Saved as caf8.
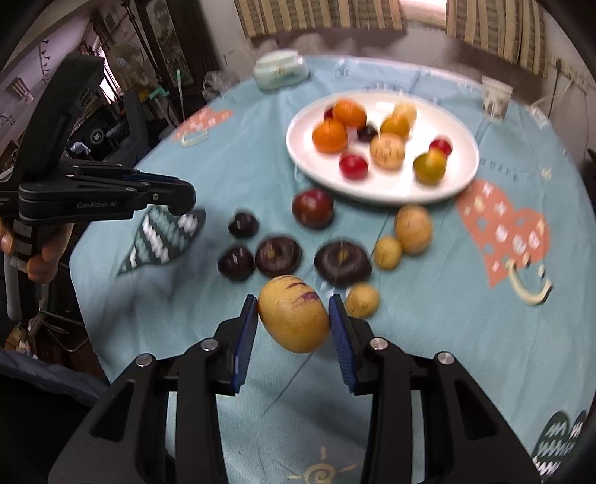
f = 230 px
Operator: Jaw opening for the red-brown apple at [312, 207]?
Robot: Around 4.0 centimeters across.
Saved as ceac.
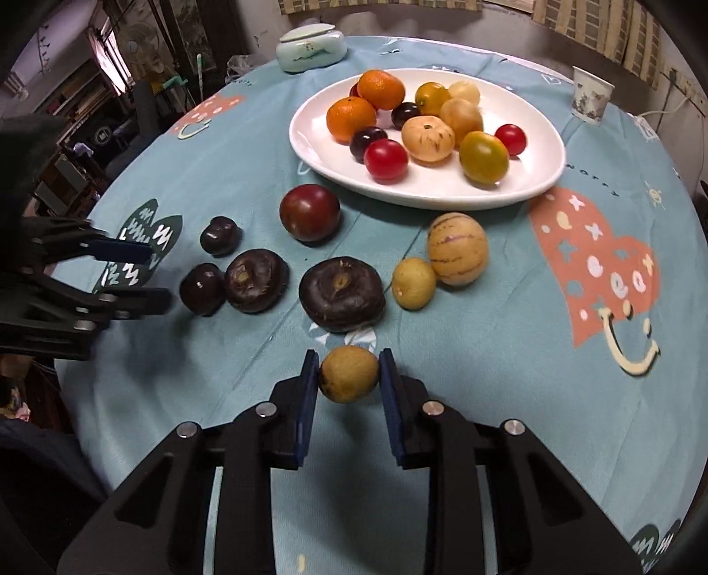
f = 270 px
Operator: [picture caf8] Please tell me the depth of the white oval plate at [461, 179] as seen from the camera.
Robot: Looks like 19.1 centimeters.
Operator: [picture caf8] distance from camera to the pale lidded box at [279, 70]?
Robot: The pale lidded box at [279, 70] sits about 40.8 centimeters away.
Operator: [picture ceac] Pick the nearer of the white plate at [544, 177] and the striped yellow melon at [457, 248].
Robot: Closer: the striped yellow melon
